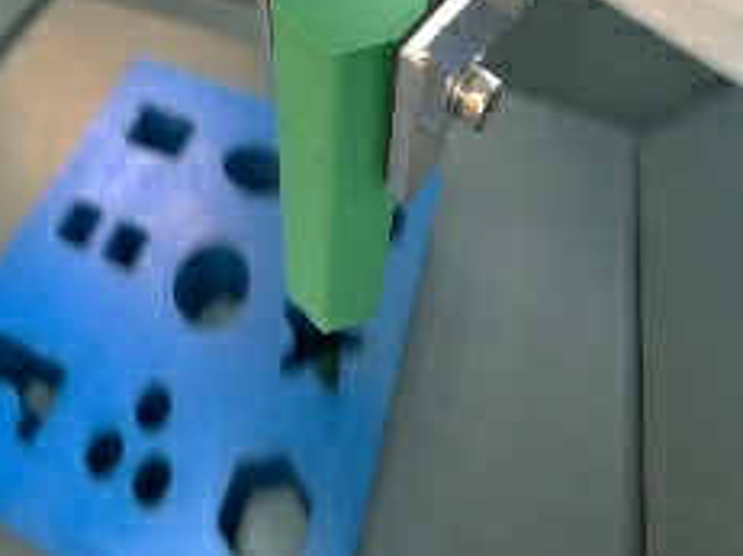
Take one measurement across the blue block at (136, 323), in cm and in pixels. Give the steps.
True size: about 22.5 cm
Opposite edges: (5, 255), (376, 447)
Apparent size = sqrt((376 - 5)^2 + (447 - 255)^2) = 418 px
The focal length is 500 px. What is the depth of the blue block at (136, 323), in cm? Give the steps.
Depth = focal length * true size / apparent size = 500 * 22.5 / 418 = 26.9 cm
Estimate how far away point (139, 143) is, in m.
0.35
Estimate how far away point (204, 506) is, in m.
0.23
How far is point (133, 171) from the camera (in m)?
0.32
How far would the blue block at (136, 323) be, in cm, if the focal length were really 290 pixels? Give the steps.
Depth = focal length * true size / apparent size = 290 * 22.5 / 418 = 15.6 cm
